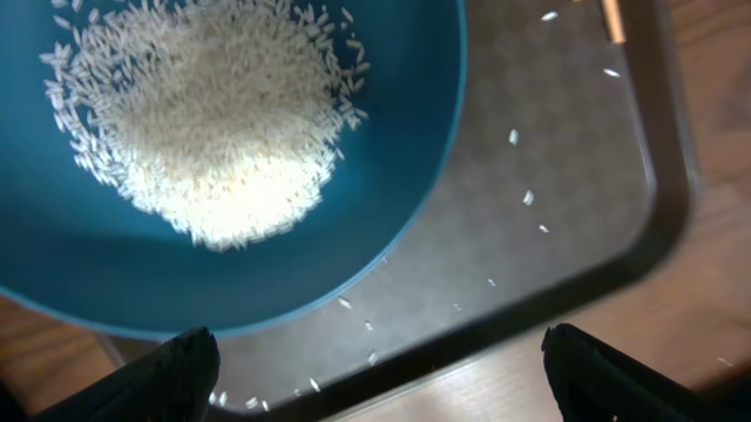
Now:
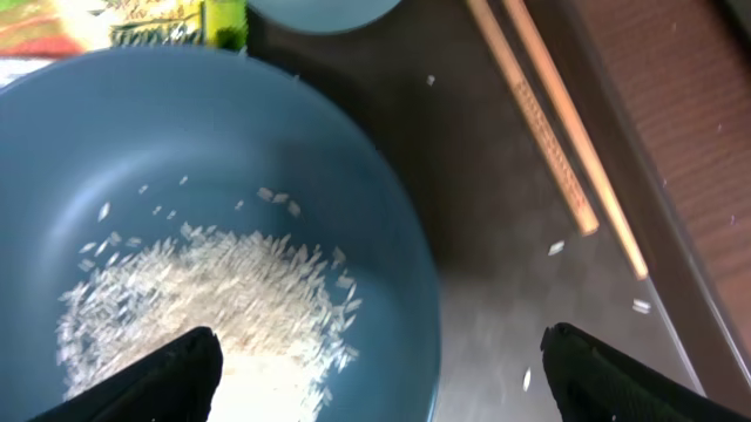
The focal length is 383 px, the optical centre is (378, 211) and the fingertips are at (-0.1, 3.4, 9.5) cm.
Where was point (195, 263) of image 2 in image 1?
[193, 21]
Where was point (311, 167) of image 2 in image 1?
out of view
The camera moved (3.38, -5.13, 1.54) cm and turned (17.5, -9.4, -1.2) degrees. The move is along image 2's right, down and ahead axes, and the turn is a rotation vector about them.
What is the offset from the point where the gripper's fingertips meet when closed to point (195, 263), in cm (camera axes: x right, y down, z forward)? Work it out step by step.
In image 1: (193, 21)
Lens distortion: small
Without the rotation = (193, 21) rotated by (-17.5, 9.4, 1.2) degrees = (281, 155)
Parallax in y = 155 - 263 = -108 px
Pixels from centre = 155 - 211 = -56 px
Depth = (focal length · move down - pixels from centre · move ahead) / parallax = (383 · (-5.13) - (-56) · 1.54) / (-108) = (-1964.79 - (-86.24)) / (-108) = -1878.55 / (-108) = 17.4 cm
Right of the camera = (x - centre x) · depth / focal length = (195 - 378) · 17.4 / 383 = -8.3 cm
Down from the camera = (y - centre y) · depth / focal length = (263 - 211) · 17.4 / 383 = 2.4 cm
Offset = (right, down, depth) - fingertips = (-8.3, 2.4, 17.4) - (-0.1, 3.4, 9.5) = (-8.2, -1.0, 7.9) cm
Between the fingers? no
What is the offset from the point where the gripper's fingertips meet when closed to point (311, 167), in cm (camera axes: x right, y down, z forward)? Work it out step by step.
In image 1: out of view, so can't triangulate
Estimated depth ≈ 16.7 cm
Right of the camera = (x - centre x) · depth / focal length = (311 - 378) · 16.7 / 383 = -2.9 cm
Down from the camera = (y - centre y) · depth / focal length = (167 - 211) · 16.7 / 383 = -1.9 cm
Offset = (right, down, depth) - fingertips = (-2.9, -1.9, 16.7) - (-0.1, 3.4, 9.5) = (-2.8, -5.3, 7.2) cm
Between the fingers? no
